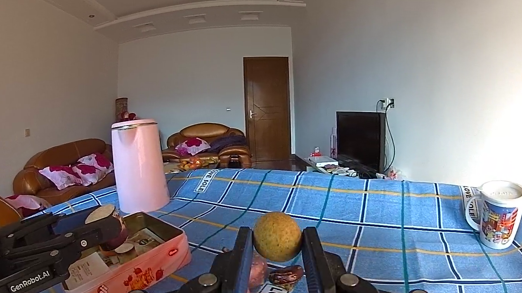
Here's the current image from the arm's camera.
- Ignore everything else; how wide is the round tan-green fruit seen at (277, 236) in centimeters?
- approximately 2.3 cm
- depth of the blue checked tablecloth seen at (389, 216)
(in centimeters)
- approximately 40.6 cm
